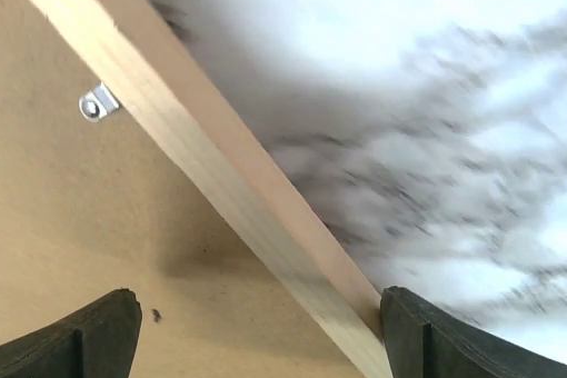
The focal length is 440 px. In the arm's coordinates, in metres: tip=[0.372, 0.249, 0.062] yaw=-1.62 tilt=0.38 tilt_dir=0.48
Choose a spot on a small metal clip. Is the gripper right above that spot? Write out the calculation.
Small metal clip: at (97, 105)
Going straight down, the gripper lands at: (265, 281)
Error right in the image ~ -0.049 m
Error up in the image ~ 0.063 m
Image right, in the arm's axes = (cos(yaw), sin(yaw)) = (cos(-1.62), sin(-1.62)) = (-0.049, -0.999)
Image up, in the arm's axes = (-sin(yaw), cos(yaw)) = (0.999, -0.049)
Move = error right * image right + error up * image up = -0.049 * (-0.049, -0.999) + 0.063 * (0.999, -0.049) = (0.065, 0.046) m
Goal = tip + move = (0.372, 0.249) + (0.065, 0.046) = (0.437, 0.295) m
Distance to move = sqrt(0.065**2 + 0.046**2) = 0.080 m
Lined up (within 0.02 m)? 0.080 >= 0.02, so no
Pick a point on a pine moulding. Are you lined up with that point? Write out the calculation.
Pine moulding: at (99, 11)
Going straight down, the gripper lands at: (265, 281)
Error right in the image ~ -0.034 m
Error up in the image ~ 0.088 m
Image right, in the arm's axes = (cos(yaw), sin(yaw)) = (cos(-1.62), sin(-1.62)) = (-0.049, -0.999)
Image up, in the arm's axes = (-sin(yaw), cos(yaw)) = (0.999, -0.049)
Move = error right * image right + error up * image up = -0.034 * (-0.049, -0.999) + 0.088 * (0.999, -0.049) = (0.090, 0.030) m
Goal = tip + move = (0.372, 0.249) + (0.090, 0.030) = (0.462, 0.279) m
Distance to move = sqrt(0.090**2 + 0.030**2) = 0.095 m
Lined up (within 0.02 m)? 0.095 >= 0.02, so no
